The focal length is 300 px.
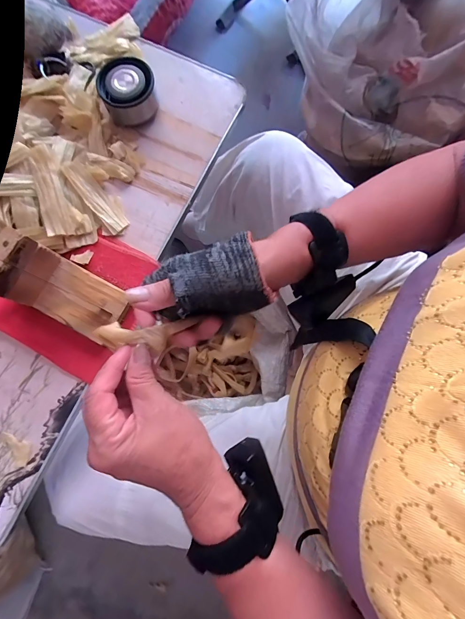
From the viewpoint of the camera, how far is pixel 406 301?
0.721 feet

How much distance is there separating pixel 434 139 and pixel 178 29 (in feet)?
2.488

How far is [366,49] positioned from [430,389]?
74.7 centimetres

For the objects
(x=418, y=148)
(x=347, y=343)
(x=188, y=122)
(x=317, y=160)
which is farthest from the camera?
(x=418, y=148)

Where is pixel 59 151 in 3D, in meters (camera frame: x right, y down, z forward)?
(-0.191, -0.175, 0.333)

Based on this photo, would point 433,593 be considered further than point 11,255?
No

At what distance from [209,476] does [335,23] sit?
0.842 metres

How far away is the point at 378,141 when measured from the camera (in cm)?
58.4

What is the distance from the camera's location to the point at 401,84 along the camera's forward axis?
567 mm

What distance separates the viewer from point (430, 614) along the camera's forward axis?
0.131 metres

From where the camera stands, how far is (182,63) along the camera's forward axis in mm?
377

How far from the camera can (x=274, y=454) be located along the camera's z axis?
37.3 centimetres

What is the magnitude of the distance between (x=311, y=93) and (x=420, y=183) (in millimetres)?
484

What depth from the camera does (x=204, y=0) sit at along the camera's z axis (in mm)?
855

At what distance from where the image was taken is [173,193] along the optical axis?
13.95 inches

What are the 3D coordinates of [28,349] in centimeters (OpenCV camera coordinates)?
(-21.8, 4.3, 32.3)

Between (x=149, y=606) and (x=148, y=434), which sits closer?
(x=148, y=434)

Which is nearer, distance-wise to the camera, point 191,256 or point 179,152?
point 191,256

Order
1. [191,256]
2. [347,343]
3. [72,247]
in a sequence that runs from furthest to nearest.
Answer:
[72,247] → [347,343] → [191,256]

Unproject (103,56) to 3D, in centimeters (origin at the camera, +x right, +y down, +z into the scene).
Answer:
(-15.7, -30.8, 36.7)

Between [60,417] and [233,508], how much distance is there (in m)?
0.211

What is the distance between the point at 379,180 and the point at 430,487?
9.83 inches

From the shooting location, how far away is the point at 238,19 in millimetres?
896
